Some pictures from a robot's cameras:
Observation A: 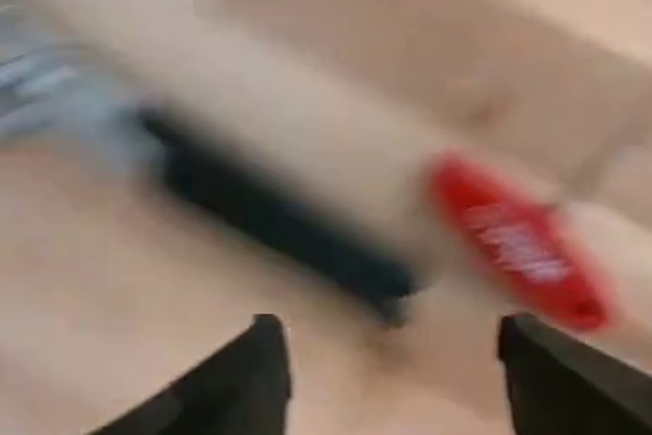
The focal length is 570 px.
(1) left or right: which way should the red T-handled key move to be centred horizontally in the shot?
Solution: left
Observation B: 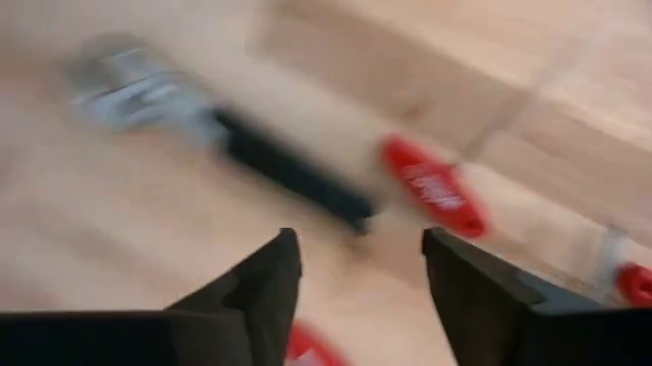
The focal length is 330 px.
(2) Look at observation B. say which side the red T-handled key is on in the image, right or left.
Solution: right
